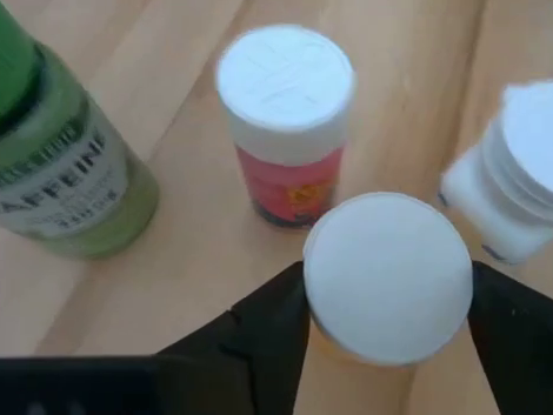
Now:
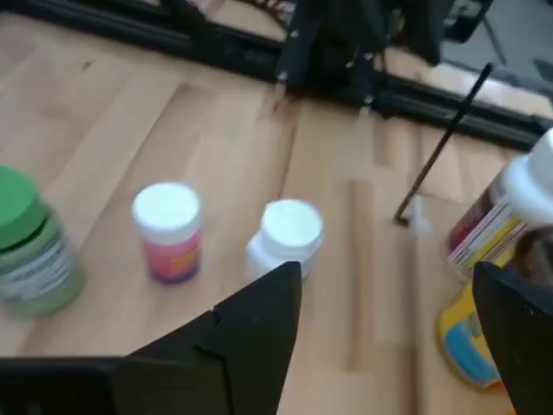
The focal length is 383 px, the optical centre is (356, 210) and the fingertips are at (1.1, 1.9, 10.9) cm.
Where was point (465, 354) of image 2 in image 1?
out of view
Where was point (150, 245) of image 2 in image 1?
[252, 161]
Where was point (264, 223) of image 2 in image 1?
[496, 135]
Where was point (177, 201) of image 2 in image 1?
[312, 68]
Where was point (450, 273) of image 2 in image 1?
out of view
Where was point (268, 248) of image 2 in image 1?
[495, 192]
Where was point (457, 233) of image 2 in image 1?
out of view
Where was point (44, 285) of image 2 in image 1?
[71, 218]
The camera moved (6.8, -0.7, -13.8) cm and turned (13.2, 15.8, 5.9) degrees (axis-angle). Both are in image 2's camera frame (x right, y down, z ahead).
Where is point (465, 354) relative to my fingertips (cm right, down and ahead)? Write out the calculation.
In image 1: out of view, so can't triangulate
Depth ≈ 24.5 cm
Right of the camera = (x − centre x) × depth ÷ focal length = (465 − 356) × 24.5 ÷ 383 = 7.0 cm
Down from the camera = (y − centre y) × depth ÷ focal length = (354 − 210) × 24.5 ÷ 383 = 9.2 cm
Offset = (right, down, depth) − fingertips = (7.0, 9.2, 24.5) − (1.1, 1.9, 10.9) = (5.9, 7.3, 13.6) cm
Would closing now pinch that exact spot? no
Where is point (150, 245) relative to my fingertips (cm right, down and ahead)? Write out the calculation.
In image 1: (252, 161)
Lens distortion: small, but there's too little parallax to triangulate reliably
Depth ≈ 24.2 cm
Right of the camera ≈ -13.2 cm
Down from the camera ≈ 2.2 cm
Offset = (right, down, depth) − fingertips = (-13.2, 2.2, 24.2) − (1.1, 1.9, 10.9) = (-14.3, 0.3, 13.3) cm
Would closing now pinch that exact spot? no
